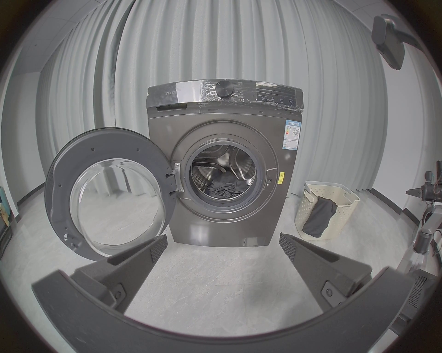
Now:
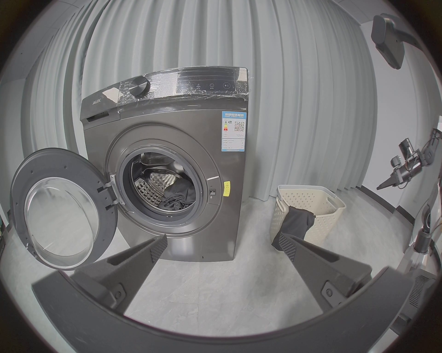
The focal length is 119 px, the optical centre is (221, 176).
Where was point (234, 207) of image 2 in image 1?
[282, 194]
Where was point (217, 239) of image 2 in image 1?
[262, 223]
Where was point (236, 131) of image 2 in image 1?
[294, 135]
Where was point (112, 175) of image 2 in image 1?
[178, 163]
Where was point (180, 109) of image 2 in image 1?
[256, 114]
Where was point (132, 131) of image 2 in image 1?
[209, 125]
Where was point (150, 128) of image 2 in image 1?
[228, 125]
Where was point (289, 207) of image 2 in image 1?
[318, 197]
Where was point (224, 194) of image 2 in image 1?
[278, 182]
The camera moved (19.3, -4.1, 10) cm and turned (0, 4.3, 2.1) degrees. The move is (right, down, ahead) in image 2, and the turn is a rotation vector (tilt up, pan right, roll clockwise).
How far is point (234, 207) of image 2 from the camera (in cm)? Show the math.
Same point in image 1: (282, 194)
Lens distortion: too large to triangulate
Depth by eye: about 40.9 cm
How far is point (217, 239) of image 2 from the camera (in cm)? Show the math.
Same point in image 1: (262, 223)
Lens distortion: too large to triangulate
Depth by eye: about 47.7 cm
